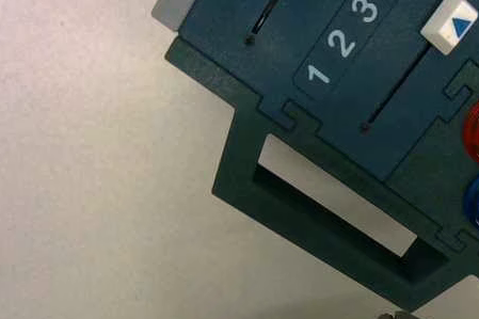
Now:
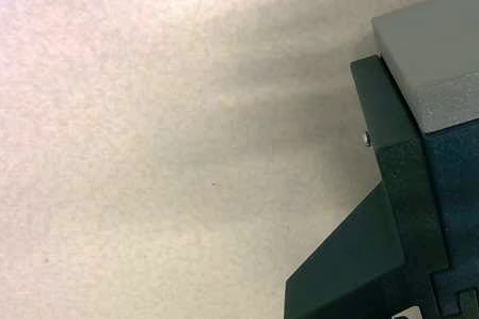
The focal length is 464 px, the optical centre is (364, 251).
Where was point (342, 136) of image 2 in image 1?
out of view
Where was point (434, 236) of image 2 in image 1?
moved
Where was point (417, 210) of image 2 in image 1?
moved
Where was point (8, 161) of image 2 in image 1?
out of view
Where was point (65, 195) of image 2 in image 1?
out of view
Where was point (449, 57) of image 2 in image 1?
out of view
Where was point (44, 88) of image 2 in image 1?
out of view
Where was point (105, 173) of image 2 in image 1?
out of view
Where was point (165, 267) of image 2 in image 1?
out of view
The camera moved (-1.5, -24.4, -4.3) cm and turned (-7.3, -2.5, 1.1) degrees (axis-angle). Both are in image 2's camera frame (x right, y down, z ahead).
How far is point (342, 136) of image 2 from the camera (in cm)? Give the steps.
Same point in image 1: out of view, so can't triangulate
Depth ≈ 17.7 cm
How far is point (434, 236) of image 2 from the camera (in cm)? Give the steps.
Same point in image 1: it moved, so can't triangulate
Depth ≈ 10.7 cm
